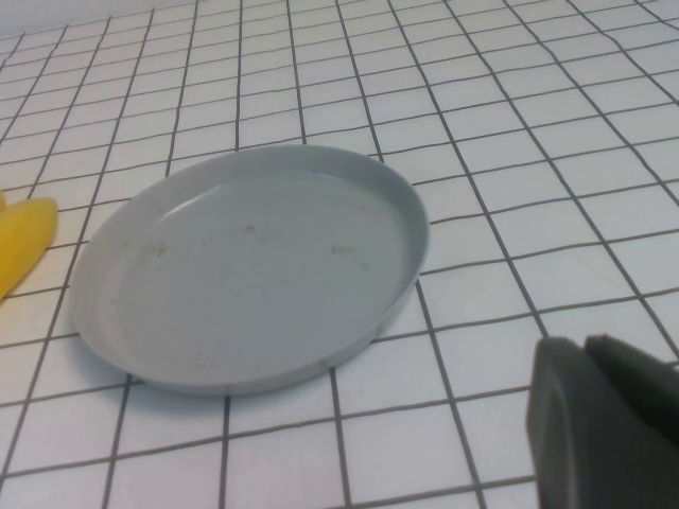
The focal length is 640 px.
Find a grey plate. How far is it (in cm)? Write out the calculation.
Pixel: (249, 276)
Edges: (71, 319), (429, 224)
Size in pixels = √((429 − 71)² + (319 − 224)²) = 370 px
Actual size ≈ 18.8 cm
Depth = focal length × actual size / size in pixels = 640 × 18.8 / 370 = 32.5 cm
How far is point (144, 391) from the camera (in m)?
0.30
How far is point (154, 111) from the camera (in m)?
0.52
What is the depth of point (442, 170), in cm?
40.5
